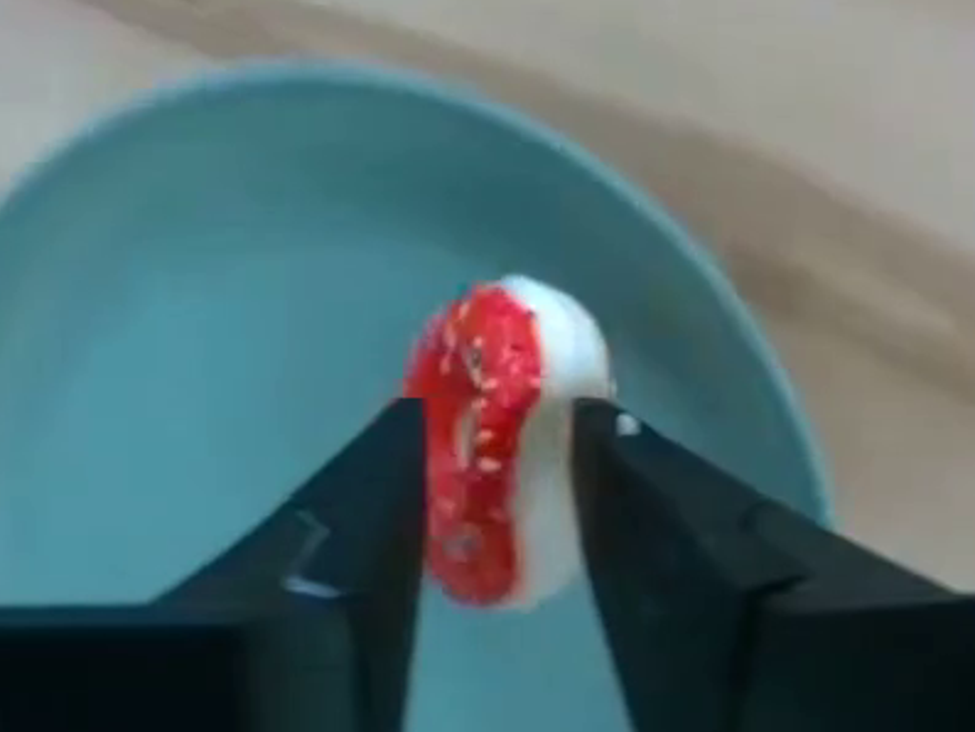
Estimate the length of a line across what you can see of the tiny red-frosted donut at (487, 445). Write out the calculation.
Real size ≈ 4.5 cm
Edges: (498, 282), (535, 604)
Apparent size = √((535 − 498)² + (604 − 282)²) = 324 px
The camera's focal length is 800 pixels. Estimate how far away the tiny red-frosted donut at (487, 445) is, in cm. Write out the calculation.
Depth = focal length × real size / apparent size = 800 × 4.5 / 324 = 11.1 cm
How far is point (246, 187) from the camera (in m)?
0.150
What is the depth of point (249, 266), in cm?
15.6
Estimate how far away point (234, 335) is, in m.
0.160
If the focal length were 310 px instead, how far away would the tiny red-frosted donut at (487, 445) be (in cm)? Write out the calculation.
Depth = focal length × real size / apparent size = 310 × 4.5 / 324 = 4.3 cm
